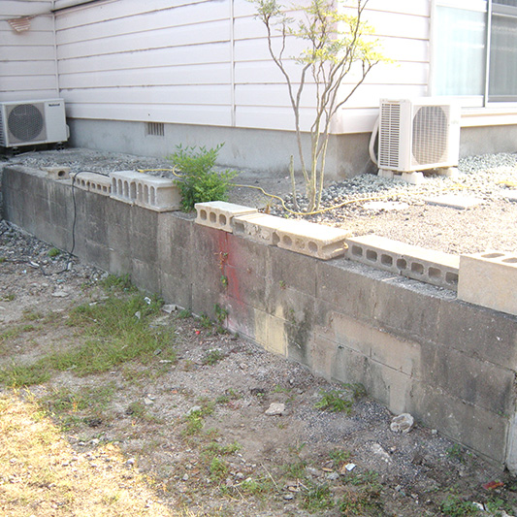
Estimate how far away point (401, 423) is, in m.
3.07
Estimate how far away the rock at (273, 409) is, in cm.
326.5
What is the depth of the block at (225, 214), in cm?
438.1
